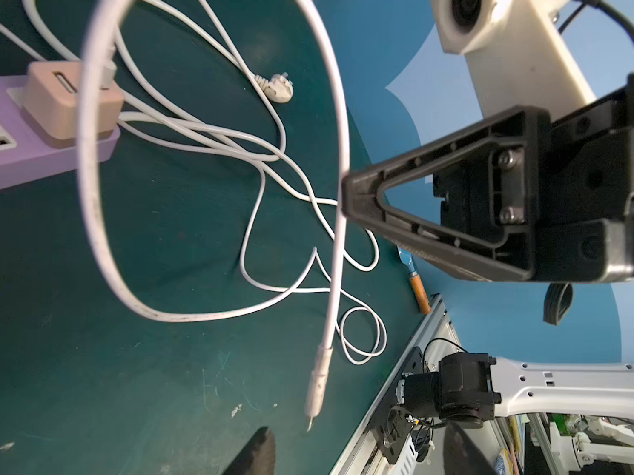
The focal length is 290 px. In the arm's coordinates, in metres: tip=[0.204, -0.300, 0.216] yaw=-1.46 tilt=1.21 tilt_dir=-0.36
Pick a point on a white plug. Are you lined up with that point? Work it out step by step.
White plug: pixel (278, 89)
Spot straight below the gripper: (146, 437)
Offset right in the picture ≈ 0.025 m
Offset up in the picture ≈ 0.406 m
Picture right, in the arm's axes = (cos(yaw), sin(yaw)) = (cos(-1.46), sin(-1.46)) = (0.111, -0.994)
Picture up, in the arm's axes = (-sin(yaw), cos(yaw)) = (0.994, 0.111)
Move = offset right * picture right + offset up * picture up = 0.025 * (0.111, -0.994) + 0.406 * (0.994, 0.111) = (0.406, 0.020) m
Goal = tip + move = (0.204, -0.300) + (0.406, 0.020) = (0.610, -0.280) m
Distance to move = sqrt(0.406^2 + 0.020^2) = 0.406 m
Lined up (within 0.02 m)? 0.406 >= 0.02, so no
